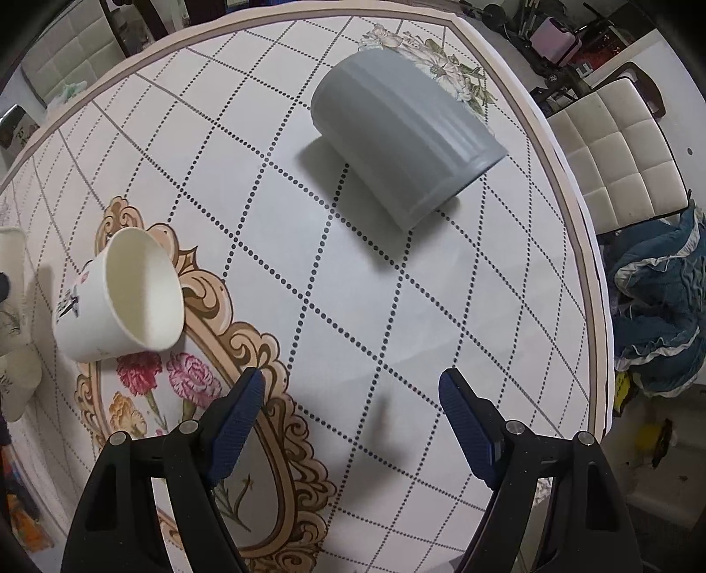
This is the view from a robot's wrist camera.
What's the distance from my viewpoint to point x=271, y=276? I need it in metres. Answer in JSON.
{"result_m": 0.17}
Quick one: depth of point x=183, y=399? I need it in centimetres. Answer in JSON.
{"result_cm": 16}
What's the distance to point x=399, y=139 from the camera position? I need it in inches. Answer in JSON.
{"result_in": 5}
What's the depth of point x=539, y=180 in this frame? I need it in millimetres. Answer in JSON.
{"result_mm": 214}
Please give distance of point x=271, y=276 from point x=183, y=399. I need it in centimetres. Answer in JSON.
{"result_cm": 11}
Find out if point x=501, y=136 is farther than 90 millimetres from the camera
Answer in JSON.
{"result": true}
